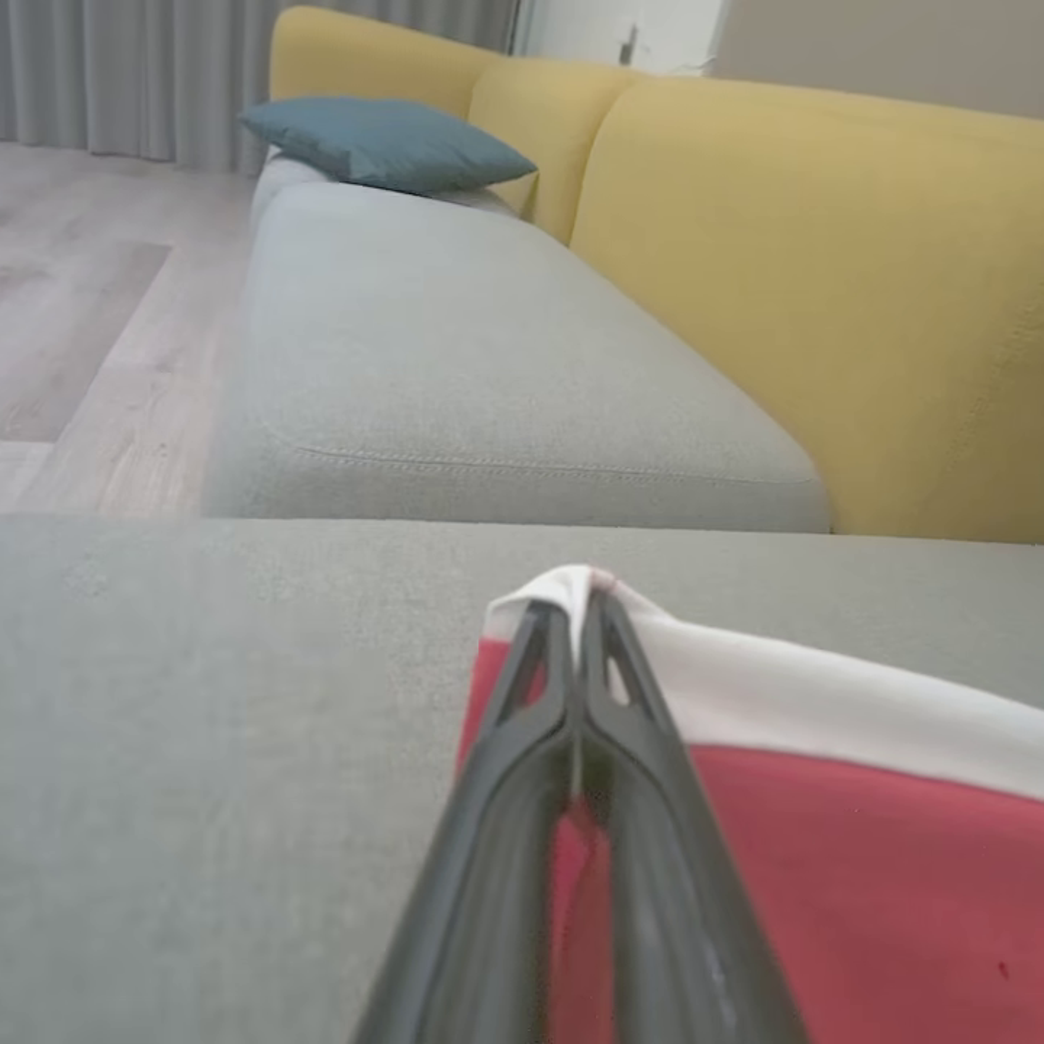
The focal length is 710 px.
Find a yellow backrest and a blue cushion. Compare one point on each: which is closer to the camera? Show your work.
Yellow backrest: pixel (904, 290), depth ≈ 67.6 cm
Blue cushion: pixel (383, 141), depth ≈ 141.1 cm
Comparison: 67.6 < 141.1
Answer: yellow backrest
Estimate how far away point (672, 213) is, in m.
1.105
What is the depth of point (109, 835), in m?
0.202
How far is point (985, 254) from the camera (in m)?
0.602
